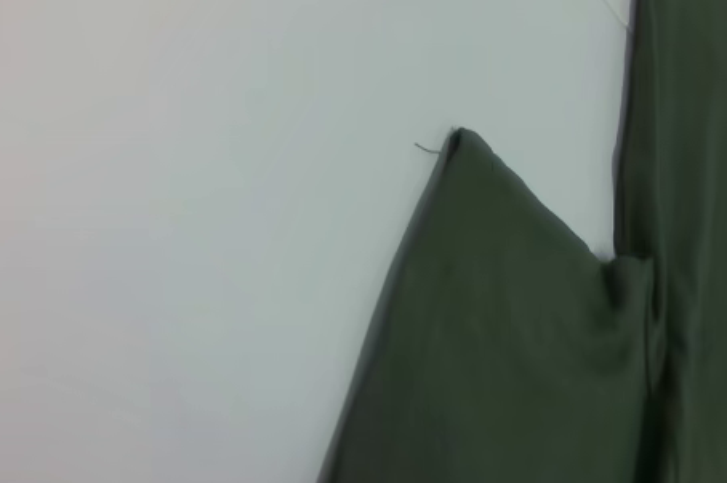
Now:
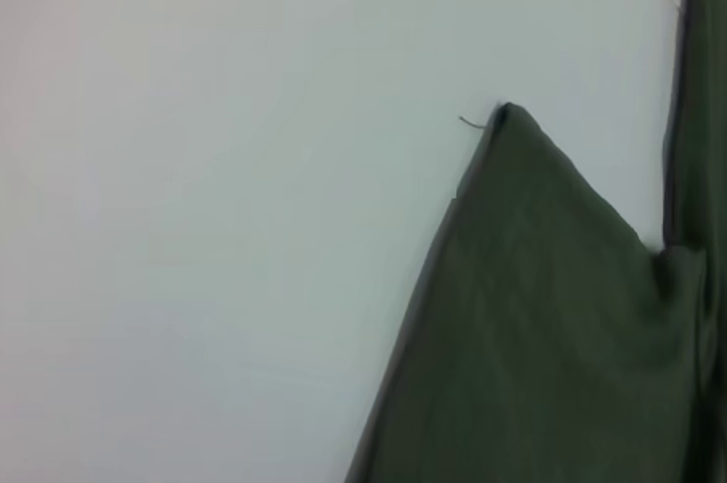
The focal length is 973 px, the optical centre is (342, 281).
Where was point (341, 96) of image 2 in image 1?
[303, 131]
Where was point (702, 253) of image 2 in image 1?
[649, 261]
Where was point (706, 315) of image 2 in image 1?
[655, 320]
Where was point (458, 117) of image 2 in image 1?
[413, 143]
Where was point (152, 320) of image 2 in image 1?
[131, 349]
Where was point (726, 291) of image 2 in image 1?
[674, 297]
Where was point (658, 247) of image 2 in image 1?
[609, 256]
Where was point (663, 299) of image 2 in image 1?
[614, 307]
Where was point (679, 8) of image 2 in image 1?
[627, 27]
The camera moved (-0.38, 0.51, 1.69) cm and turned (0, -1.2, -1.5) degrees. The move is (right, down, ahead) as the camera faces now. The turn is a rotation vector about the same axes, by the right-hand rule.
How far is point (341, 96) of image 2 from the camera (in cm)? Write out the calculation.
In image 1: (303, 131)
Lens distortion: small
Corrected for the turn = (303, 131) rotated by (0, 1.2, 1.5) degrees = (327, 130)
Disparity in y = 130 - 96 = 34 px
Pixels from centre = 130 - 281 = -151 px
Depth = (focal length * move down - pixels from centre * move ahead) / disparity = (973 * 0.51 - (-151) * 1.69) / 34 = (496.23 - (-255.19)) / 34 = 751.42 / 34 = 22.1 cm
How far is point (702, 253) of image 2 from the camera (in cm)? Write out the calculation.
In image 1: (649, 261)
Lens distortion: small
Corrected for the turn = (649, 261) rotated by (0, 1.2, 1.5) degrees = (672, 269)
Disparity in x = 672 - 702 = -30 px
Pixels from centre = 672 - 342 = 330 px
Depth = (focal length * move right - pixels from centre * move ahead) / disparity = (973 * (-0.38) - 330 * 1.69) / (-30) = (-369.74 - 557.7) / (-30) = -927.44 / (-30) = 30.9 cm
